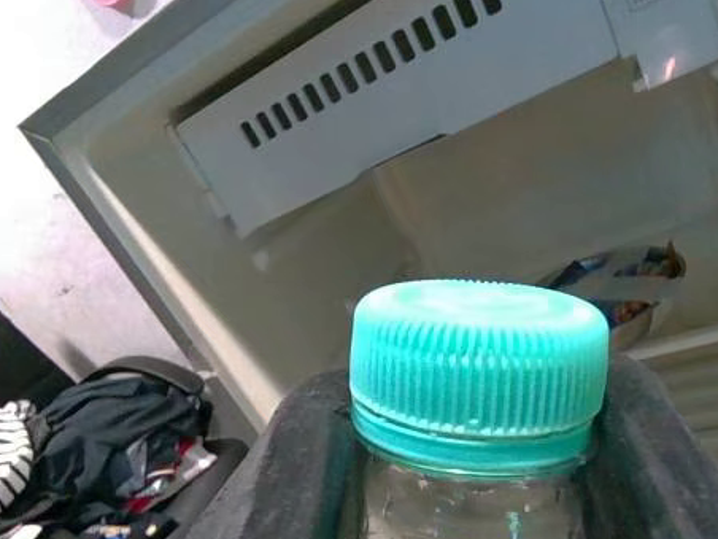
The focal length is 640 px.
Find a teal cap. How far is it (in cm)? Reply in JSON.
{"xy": [480, 355], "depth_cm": 6.7}
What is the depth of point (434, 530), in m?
0.080
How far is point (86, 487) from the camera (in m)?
1.015
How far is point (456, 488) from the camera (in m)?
0.075
